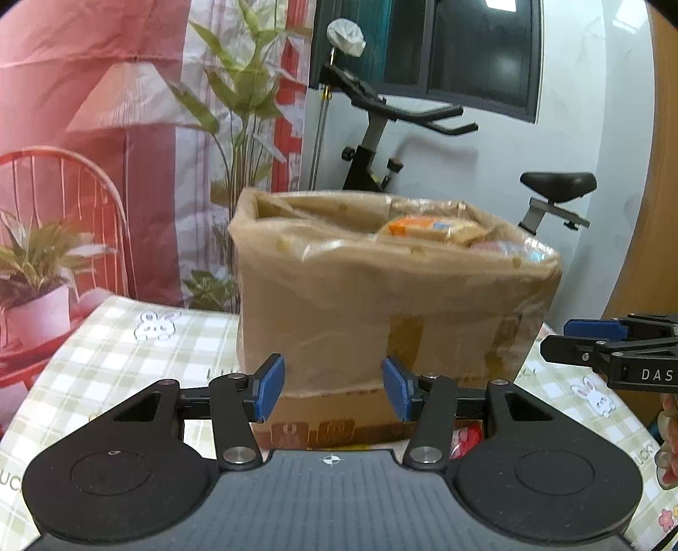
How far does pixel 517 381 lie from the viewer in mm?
416

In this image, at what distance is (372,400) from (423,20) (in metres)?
1.569

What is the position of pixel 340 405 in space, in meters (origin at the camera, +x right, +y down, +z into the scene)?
(0.007, 0.107, 0.270)

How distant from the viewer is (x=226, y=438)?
2.58 inches

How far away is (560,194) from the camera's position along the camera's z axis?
2.200ft

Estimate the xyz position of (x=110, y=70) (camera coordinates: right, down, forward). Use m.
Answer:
(-0.369, -0.358, 0.334)

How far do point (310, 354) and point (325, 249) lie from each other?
84mm

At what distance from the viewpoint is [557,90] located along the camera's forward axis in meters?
0.766

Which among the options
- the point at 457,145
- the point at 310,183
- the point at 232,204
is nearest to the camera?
the point at 232,204

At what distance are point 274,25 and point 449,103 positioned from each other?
80.3cm

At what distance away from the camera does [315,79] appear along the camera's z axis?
4.028ft

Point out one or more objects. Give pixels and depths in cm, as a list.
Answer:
- cardboard box (382, 305): 22.2 cm
- checked tablecloth (140, 339): 41.7 cm

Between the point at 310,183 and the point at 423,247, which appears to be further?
the point at 310,183

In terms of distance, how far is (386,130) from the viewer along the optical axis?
47.53 inches

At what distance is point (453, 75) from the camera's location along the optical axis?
1.071m

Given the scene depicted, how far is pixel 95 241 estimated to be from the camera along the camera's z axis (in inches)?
17.69

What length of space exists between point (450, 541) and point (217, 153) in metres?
0.717

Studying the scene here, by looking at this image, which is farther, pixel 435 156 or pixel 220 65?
pixel 435 156
